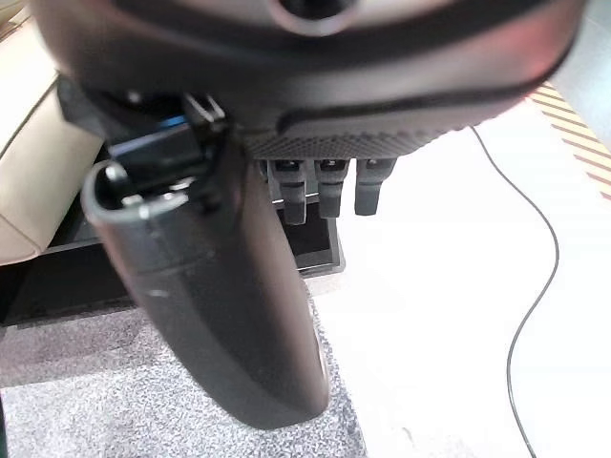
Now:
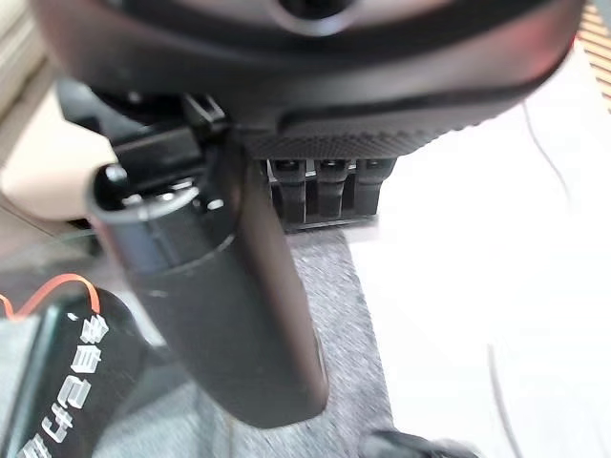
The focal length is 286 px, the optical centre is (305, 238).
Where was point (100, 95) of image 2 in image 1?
on the gripper
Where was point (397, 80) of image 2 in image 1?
on the gripper
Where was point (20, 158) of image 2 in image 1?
out of view
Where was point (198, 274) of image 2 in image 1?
on the gripper
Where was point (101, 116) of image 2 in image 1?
on the gripper
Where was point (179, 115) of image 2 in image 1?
on the gripper
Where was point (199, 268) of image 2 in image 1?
on the gripper
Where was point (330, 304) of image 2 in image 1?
hidden
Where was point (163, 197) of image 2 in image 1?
on the gripper
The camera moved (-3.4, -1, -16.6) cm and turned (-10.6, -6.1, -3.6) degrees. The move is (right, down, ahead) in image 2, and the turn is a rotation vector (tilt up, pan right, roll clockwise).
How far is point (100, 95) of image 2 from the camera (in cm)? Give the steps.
Match in image 1: it moves with the camera, so can't triangulate
Depth by eye: about 5.0 cm
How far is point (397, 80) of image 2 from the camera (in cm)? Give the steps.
Match in image 1: it moves with the camera, so can't triangulate
Depth by eye: about 4.8 cm
